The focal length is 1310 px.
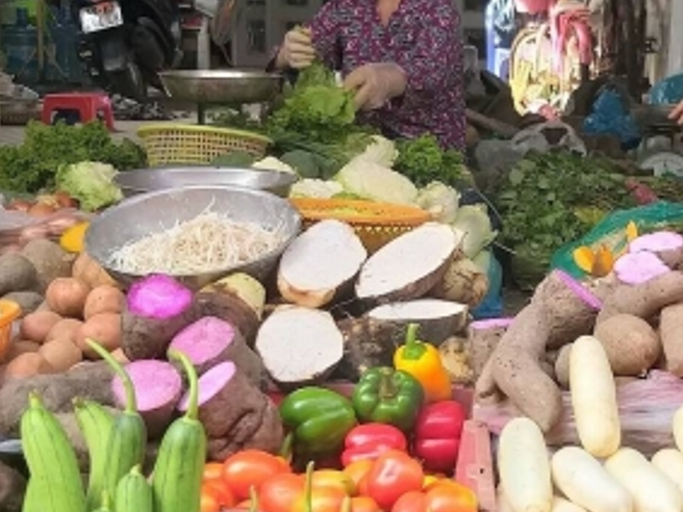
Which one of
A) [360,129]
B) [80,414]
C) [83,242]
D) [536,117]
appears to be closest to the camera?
[80,414]

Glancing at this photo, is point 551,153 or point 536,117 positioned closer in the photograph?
point 551,153

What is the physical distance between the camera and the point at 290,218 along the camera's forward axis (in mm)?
3805

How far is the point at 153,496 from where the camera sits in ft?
6.93

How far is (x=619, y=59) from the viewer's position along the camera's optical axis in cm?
1066

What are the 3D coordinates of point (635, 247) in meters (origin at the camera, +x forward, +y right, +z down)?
(3.53, 0.80, -0.02)

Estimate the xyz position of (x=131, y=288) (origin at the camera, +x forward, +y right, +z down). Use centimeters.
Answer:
(339, -54, 8)

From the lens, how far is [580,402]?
2850 mm

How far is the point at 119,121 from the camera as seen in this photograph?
930 cm

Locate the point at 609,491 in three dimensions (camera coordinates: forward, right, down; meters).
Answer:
(2.51, 0.52, 0.46)

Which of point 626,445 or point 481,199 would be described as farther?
point 481,199

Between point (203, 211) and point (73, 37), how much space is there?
26.6ft

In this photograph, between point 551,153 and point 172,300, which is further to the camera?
point 551,153

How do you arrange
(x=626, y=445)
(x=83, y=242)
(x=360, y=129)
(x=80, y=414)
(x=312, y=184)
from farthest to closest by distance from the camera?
(x=360, y=129) → (x=312, y=184) → (x=83, y=242) → (x=626, y=445) → (x=80, y=414)

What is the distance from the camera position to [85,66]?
11693 millimetres

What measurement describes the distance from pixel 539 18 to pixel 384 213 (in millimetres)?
8716

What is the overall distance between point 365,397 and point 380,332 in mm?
404

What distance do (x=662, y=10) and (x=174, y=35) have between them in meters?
4.23

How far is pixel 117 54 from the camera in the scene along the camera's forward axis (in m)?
11.2

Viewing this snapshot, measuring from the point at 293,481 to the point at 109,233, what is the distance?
4.71 ft

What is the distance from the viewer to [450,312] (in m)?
3.55

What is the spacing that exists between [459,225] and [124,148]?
145 centimetres

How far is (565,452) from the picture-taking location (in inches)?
105
